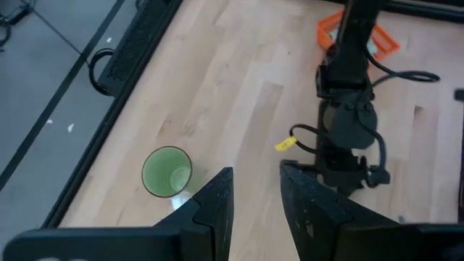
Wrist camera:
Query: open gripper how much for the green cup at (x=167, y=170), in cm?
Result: About 9.2 cm across.
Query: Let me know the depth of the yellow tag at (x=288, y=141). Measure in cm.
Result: I'd estimate 48.1 cm.
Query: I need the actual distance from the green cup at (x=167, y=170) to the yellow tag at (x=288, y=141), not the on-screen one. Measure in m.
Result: approx 0.247 m
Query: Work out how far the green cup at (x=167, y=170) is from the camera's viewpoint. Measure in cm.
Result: Around 43.9 cm.
